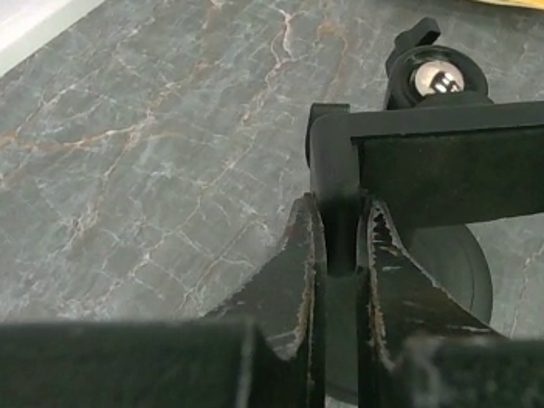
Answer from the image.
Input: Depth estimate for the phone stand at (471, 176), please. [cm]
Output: Approximately 15.3 cm
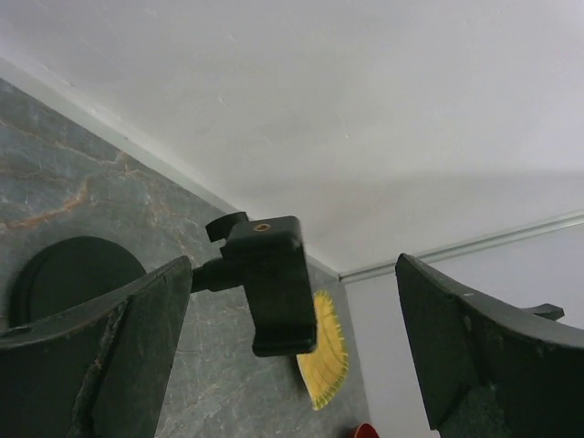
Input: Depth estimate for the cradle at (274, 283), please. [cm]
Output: Approximately 18.4 cm
